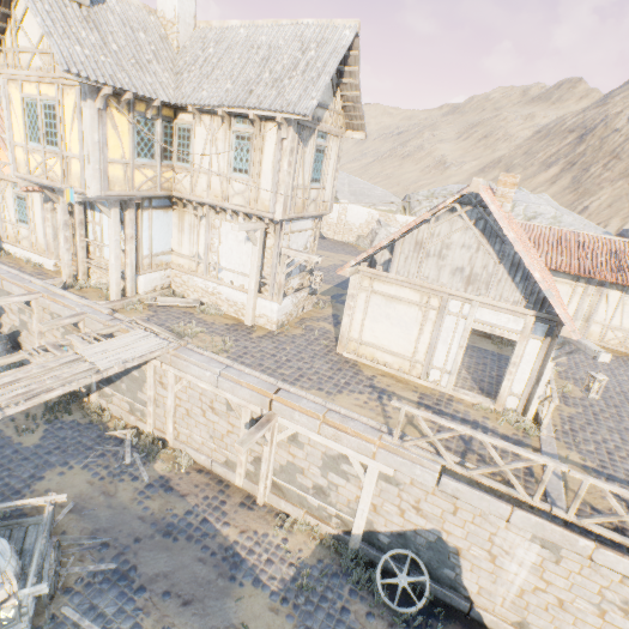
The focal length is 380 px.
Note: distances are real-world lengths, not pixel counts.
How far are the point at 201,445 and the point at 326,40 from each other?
1295cm

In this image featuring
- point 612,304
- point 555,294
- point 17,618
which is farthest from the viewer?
point 612,304

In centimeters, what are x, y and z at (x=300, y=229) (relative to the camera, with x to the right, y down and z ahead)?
(-53, -313, 1382)

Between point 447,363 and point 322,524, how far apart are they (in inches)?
221

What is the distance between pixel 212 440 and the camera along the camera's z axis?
38.0 feet

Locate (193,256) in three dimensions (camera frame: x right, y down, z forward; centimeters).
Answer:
(-473, -228, 1485)

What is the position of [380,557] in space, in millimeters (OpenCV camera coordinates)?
(1627, 5987, 9774)

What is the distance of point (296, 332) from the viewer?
14.0 m

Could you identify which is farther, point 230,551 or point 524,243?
point 524,243

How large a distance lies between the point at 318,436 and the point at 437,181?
78877 mm

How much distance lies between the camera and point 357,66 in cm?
1231

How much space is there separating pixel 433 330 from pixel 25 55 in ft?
46.6

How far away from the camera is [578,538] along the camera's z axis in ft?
24.5

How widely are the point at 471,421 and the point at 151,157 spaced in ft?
41.6

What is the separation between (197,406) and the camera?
37.7ft

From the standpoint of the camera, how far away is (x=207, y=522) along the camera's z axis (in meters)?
10.2

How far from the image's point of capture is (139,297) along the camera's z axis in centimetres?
1422

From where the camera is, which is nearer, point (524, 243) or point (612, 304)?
point (524, 243)

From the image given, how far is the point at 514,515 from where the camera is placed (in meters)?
7.90

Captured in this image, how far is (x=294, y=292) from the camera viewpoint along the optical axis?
14915 mm

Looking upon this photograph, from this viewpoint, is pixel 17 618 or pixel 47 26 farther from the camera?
pixel 47 26

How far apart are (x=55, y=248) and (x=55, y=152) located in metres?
6.04

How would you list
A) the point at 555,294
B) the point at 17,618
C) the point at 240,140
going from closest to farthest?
the point at 17,618 → the point at 555,294 → the point at 240,140
